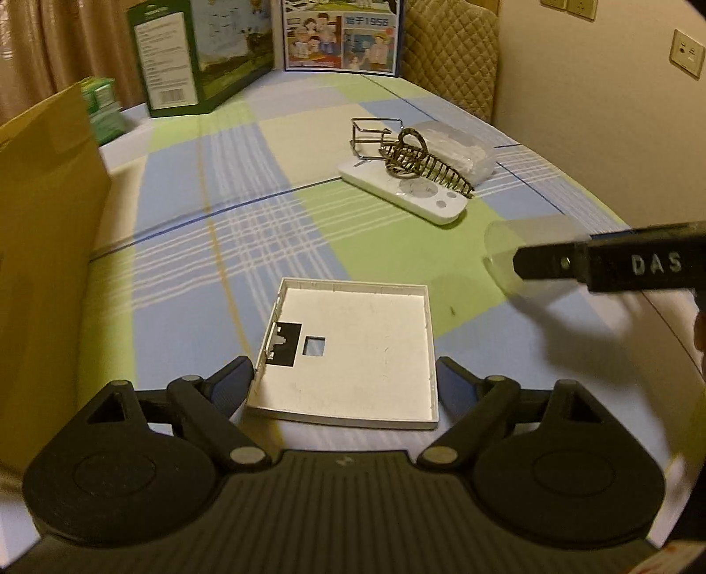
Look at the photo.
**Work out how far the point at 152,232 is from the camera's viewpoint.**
Looks like 0.241 m.

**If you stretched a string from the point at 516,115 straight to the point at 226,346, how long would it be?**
Around 0.994 m, point to point.

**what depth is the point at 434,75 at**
That's 0.663 m.

